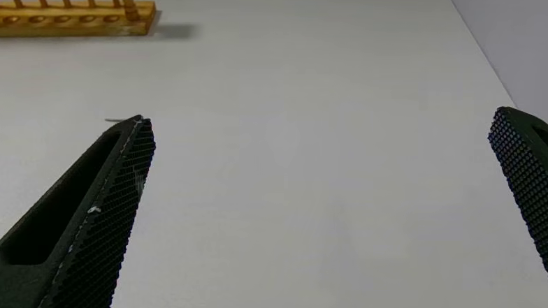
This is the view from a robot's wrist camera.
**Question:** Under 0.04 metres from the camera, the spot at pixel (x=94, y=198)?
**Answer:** No

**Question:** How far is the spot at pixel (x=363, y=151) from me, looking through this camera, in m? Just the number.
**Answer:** 0.418

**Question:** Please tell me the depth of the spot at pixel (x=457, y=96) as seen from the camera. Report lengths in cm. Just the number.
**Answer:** 50.0

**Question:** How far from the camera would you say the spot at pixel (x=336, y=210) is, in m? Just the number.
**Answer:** 0.357

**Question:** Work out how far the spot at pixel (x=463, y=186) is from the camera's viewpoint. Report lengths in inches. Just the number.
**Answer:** 15.4

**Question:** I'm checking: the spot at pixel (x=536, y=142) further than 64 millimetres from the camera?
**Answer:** Yes

